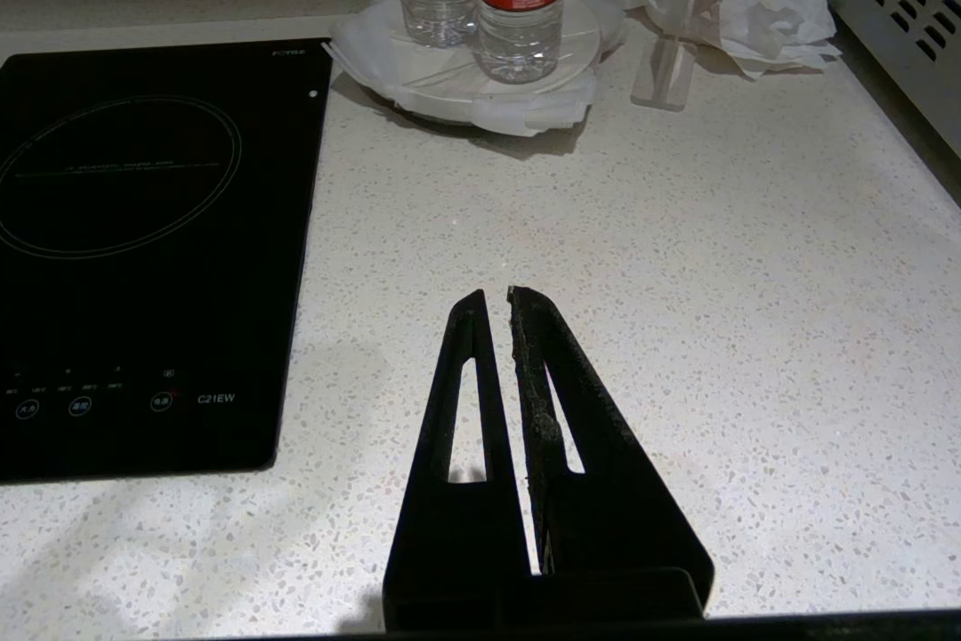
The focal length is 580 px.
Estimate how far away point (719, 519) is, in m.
0.29
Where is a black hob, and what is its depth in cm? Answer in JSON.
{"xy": [100, 219], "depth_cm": 41.5}
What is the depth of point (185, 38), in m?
0.56
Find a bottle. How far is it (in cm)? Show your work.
Location: (532, 56)
Edges: (478, 41), (560, 41)
Size in pixels = 560 − 478 = 82 px
True size ≈ 6.3 cm
Distance = focal length × true size / size in pixels = 580 × 6.3 / 82 = 44.6 cm
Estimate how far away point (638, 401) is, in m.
0.33
